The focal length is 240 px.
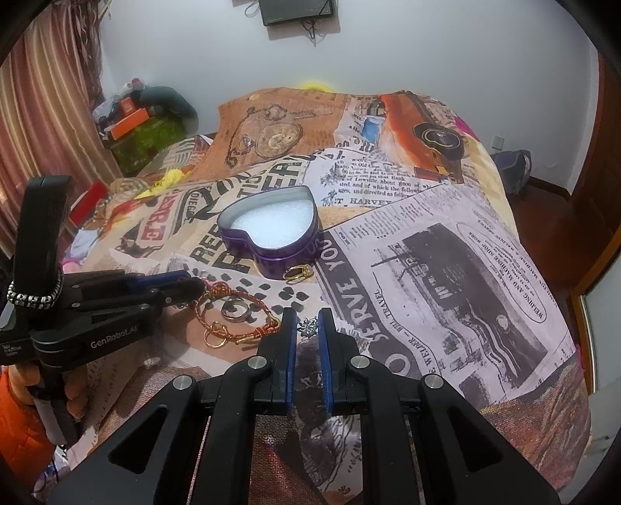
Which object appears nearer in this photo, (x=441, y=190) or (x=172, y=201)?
(x=441, y=190)

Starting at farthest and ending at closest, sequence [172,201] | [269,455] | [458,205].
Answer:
[172,201], [458,205], [269,455]

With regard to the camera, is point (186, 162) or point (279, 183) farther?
point (186, 162)

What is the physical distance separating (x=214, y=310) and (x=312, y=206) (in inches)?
5.01

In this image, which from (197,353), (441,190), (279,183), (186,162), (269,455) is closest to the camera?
(269,455)

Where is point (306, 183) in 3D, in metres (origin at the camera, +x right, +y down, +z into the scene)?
(0.004, -0.095, 0.301)

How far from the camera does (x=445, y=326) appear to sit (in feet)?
0.47

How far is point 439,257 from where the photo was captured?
0.19 metres

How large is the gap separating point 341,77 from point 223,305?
1416 millimetres

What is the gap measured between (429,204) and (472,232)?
0.06 metres

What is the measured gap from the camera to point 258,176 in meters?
0.31

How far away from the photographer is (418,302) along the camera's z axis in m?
0.16

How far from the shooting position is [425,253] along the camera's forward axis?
7.61 inches

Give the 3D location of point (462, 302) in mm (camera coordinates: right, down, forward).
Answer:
(124, 35, 153)

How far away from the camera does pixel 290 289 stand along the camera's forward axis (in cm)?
19.3

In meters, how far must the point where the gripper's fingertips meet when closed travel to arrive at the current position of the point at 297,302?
0.05

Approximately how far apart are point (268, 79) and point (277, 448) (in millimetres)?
1602

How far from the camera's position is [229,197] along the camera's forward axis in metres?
0.30

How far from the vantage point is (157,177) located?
91.2 centimetres

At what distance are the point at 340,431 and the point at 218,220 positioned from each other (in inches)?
7.99

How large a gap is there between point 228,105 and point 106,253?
59.3 cm

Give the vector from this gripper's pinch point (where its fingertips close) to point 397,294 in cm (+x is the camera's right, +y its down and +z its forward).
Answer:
(7.2, -0.8, 4.4)

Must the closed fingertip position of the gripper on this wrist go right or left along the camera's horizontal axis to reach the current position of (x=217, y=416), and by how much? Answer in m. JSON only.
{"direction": "left", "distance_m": 0.024}

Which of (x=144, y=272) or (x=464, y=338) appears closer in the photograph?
(x=464, y=338)

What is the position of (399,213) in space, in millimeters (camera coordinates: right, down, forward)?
(103, -46, 239)

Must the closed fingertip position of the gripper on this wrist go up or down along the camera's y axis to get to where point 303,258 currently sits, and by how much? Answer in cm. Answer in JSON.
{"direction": "up", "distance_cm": 3.5}

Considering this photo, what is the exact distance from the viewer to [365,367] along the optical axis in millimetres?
75
